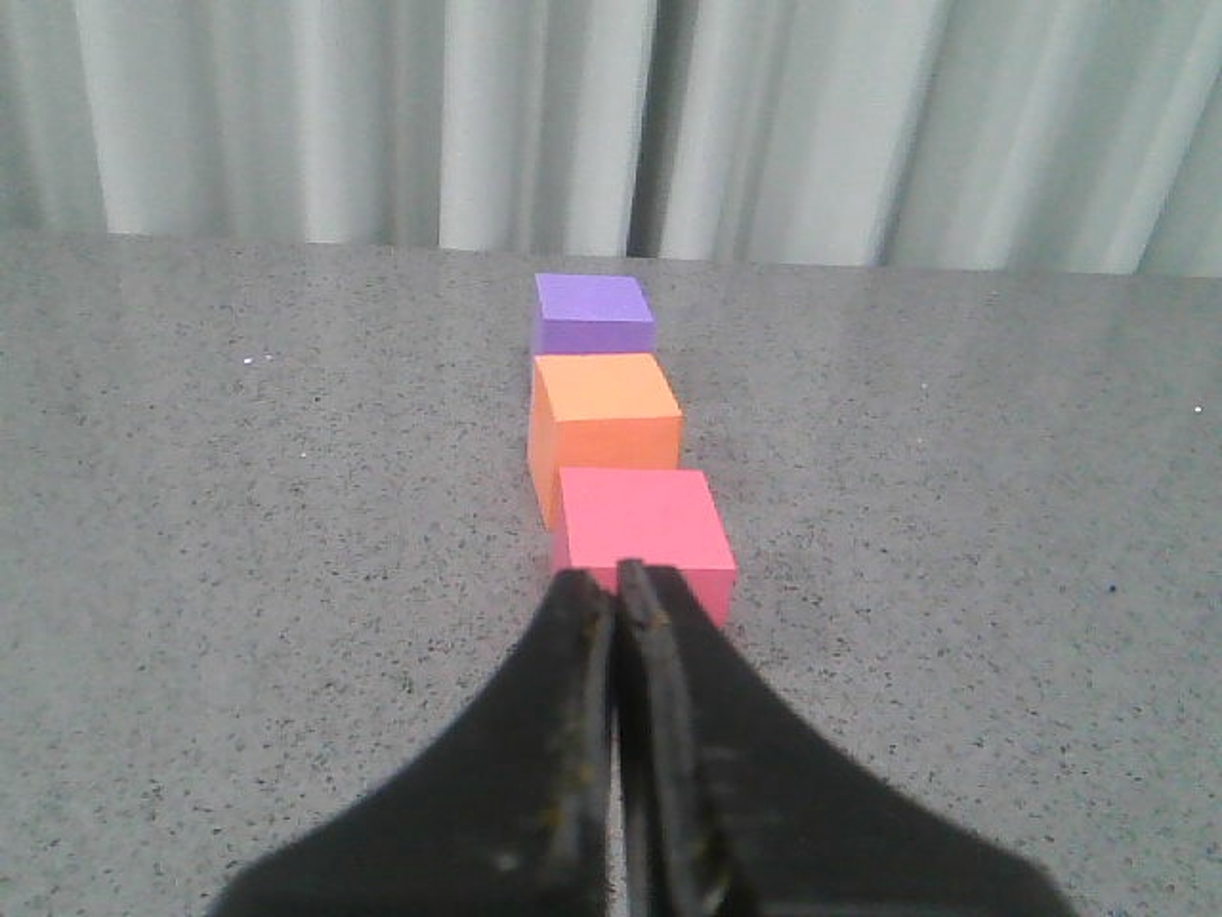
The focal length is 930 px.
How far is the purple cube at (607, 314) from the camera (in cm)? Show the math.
Real span ≈ 6.3 cm
Edge pixels: (535, 314), (652, 314)
Apparent span = 652 - 535 = 117 px
Depth = focal length * real span / apparent span = 930 * 6.3 / 117 = 50.1 cm
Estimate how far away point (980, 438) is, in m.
0.549
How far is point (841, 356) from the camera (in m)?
0.624
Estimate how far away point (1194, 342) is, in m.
0.702
